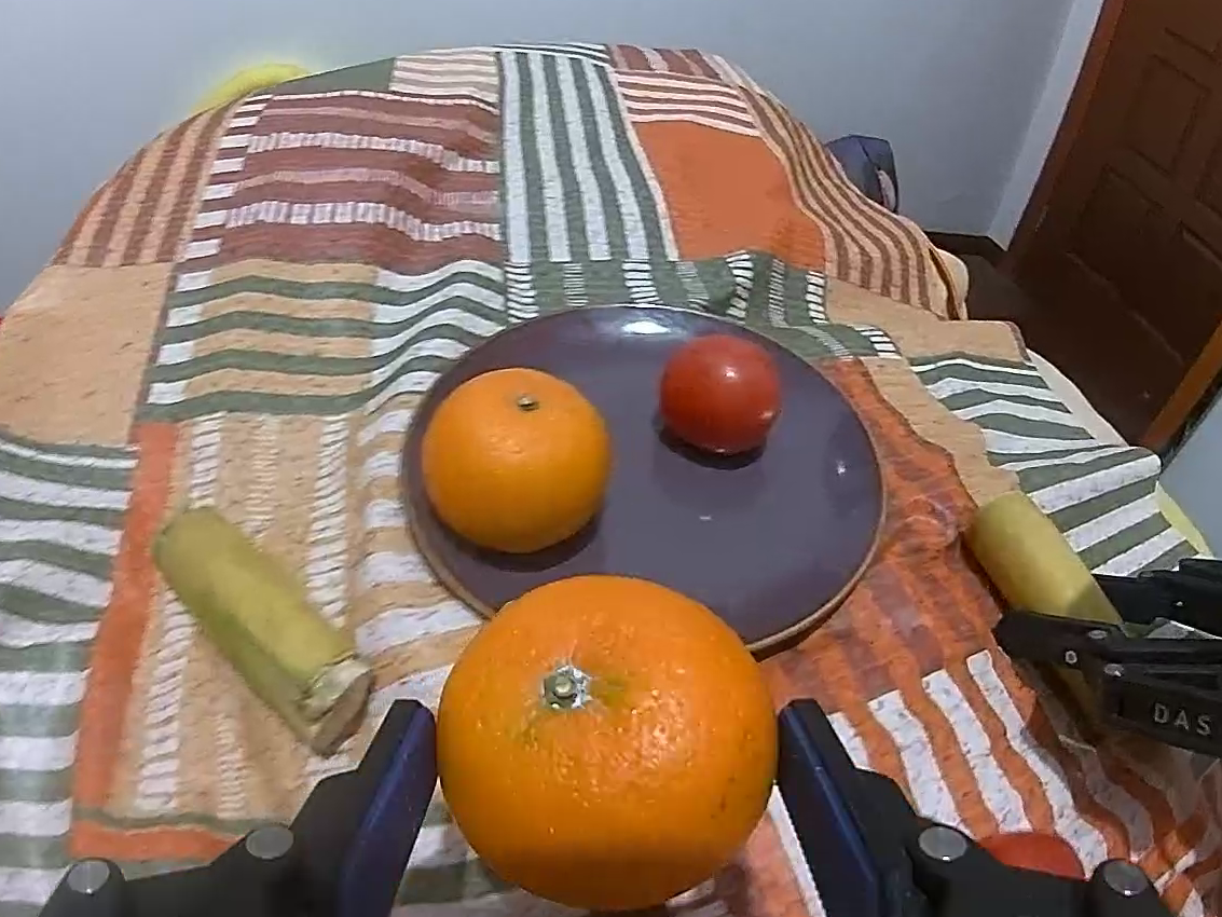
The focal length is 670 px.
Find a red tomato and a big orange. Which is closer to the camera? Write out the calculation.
Red tomato: pixel (718, 392), depth ≈ 25.3 cm
Big orange: pixel (605, 739), depth ≈ 10.0 cm
Depths: 10.0 < 25.3
Answer: big orange
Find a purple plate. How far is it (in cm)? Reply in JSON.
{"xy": [781, 537], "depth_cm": 24.9}
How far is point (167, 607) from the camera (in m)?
0.217
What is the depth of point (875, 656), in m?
0.218
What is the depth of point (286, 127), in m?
0.337
